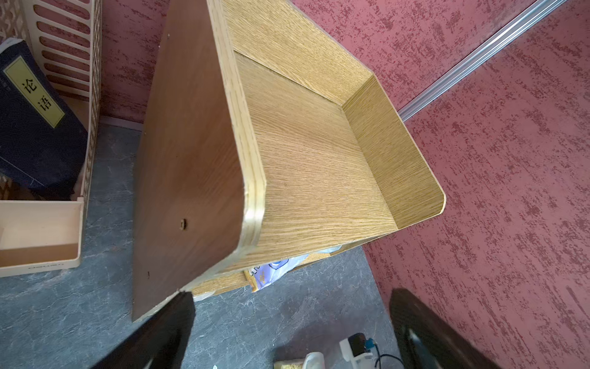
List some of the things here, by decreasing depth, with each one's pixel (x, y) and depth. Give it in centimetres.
white black device: [354, 350]; 39.5 cm
wooden shelf: [264, 140]; 22.5 cm

